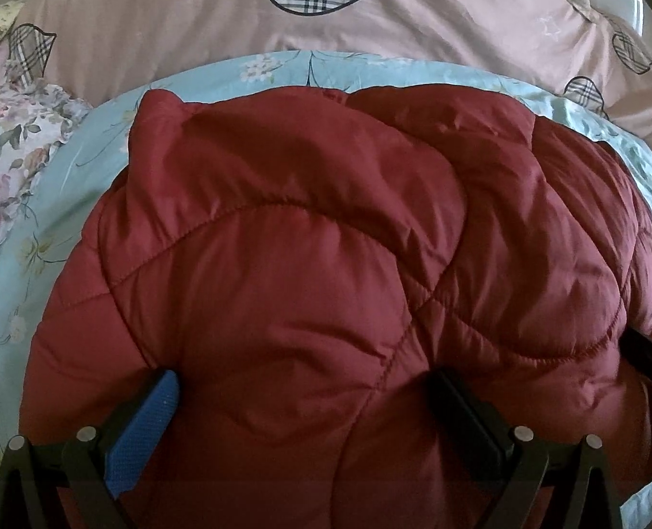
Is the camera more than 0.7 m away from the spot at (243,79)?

no

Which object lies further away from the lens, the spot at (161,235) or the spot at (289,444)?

The farther one is the spot at (161,235).

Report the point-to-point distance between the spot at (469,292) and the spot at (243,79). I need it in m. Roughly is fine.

It's about 0.39 m.

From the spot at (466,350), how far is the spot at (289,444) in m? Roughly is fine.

It comes to 0.07 m.

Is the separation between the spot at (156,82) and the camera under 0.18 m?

no

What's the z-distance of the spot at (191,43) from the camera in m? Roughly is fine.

Around 0.32 m.

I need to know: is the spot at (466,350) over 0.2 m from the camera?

no

